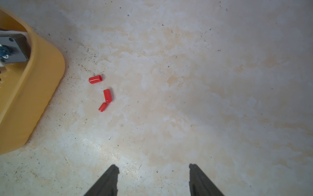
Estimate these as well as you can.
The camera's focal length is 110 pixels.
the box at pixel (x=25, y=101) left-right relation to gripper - Left.
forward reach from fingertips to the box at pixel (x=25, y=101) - 9 cm.
